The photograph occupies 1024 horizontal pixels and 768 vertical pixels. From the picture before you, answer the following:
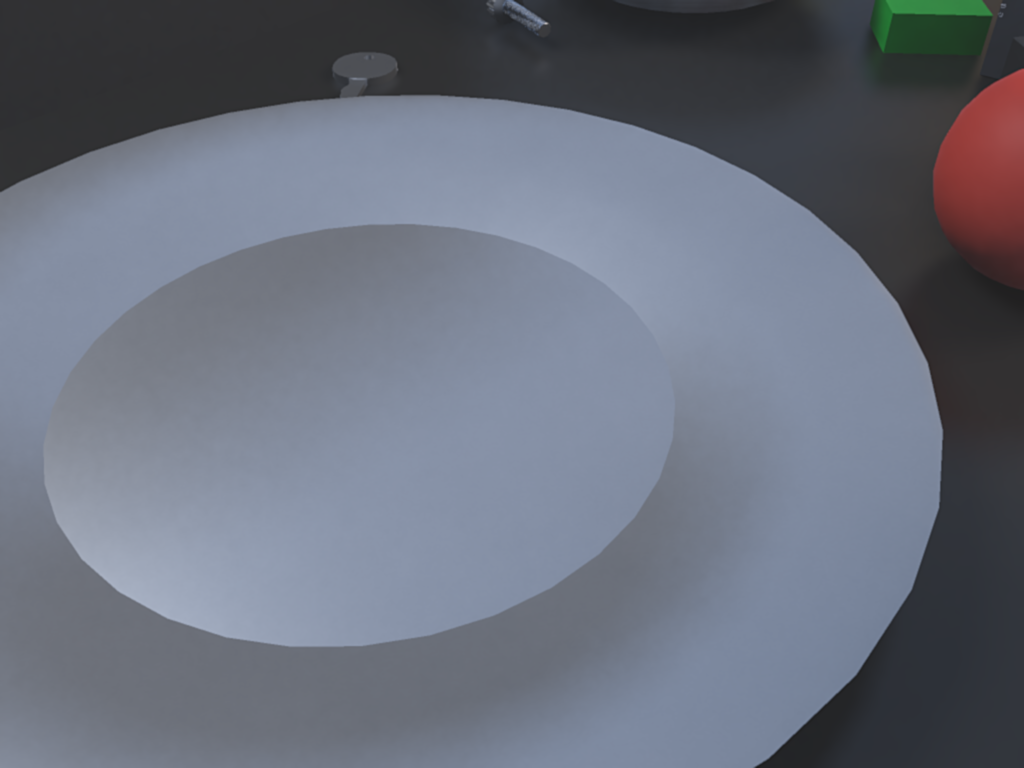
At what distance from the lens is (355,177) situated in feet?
0.992

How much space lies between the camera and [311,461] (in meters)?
0.220

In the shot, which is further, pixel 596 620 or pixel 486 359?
pixel 486 359

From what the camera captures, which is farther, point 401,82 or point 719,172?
point 401,82

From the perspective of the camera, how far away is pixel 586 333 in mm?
254

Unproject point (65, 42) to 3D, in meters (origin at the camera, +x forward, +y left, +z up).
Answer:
(0.696, 0.308, 0.236)

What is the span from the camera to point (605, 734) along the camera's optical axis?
0.520ft

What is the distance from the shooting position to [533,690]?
0.169m

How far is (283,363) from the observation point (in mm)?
245

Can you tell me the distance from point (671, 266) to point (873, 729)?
13.1 centimetres

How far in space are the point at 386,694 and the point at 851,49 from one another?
1.080 ft

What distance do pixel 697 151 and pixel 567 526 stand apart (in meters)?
0.138

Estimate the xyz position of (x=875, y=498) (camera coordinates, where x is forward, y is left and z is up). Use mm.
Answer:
(194, -70, -22)

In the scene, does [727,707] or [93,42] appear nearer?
[727,707]

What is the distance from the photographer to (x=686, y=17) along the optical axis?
0.422m

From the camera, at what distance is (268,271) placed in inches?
10.84

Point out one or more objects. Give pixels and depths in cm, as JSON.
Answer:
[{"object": "key", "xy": [363, 72], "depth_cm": 37.5}, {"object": "bolt", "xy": [517, 14], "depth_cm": 40.4}]

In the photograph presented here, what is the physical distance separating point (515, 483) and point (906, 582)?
0.079m
